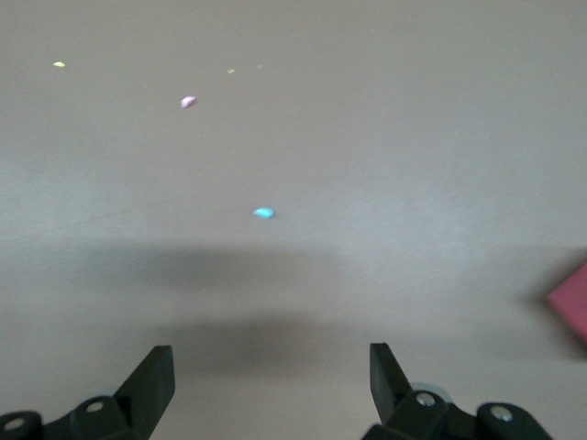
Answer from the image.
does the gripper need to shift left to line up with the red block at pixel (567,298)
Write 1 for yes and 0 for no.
0
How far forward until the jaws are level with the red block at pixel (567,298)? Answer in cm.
7.9 cm
